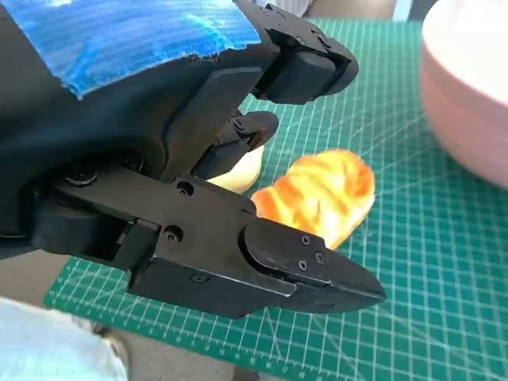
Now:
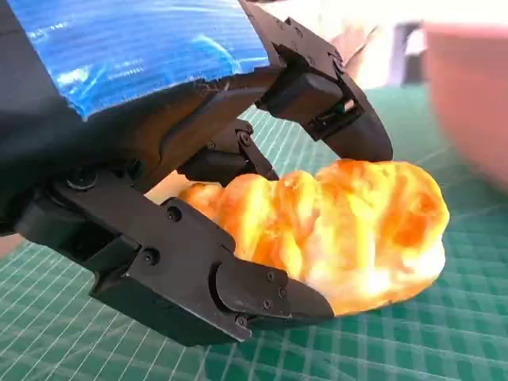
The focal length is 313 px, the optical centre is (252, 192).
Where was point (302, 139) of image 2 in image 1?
hidden
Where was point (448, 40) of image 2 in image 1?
[441, 75]
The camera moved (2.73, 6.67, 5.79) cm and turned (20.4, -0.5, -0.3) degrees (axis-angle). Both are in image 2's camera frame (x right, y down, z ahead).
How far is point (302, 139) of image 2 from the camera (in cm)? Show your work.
Match in image 1: hidden, so can't triangulate
Depth by eye ≈ 29.3 cm
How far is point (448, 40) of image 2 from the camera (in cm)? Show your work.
Match in image 1: (441, 75)
Lens distortion: small
Corrected for the turn = (441, 75) rotated by (-20.4, 0.5, 0.3) degrees = (433, 192)
Shift in y = 192 - 40 = 152 px
Pixels from centre = 192 - 192 = 0 px
Depth = (focal length · move down - pixels from centre · move ahead) / shift = (313 · 6.67 - 0 · 5.79) / 152 = (2087.71 - 0) / 152 = 2087.71 / 152 = 13.7 cm
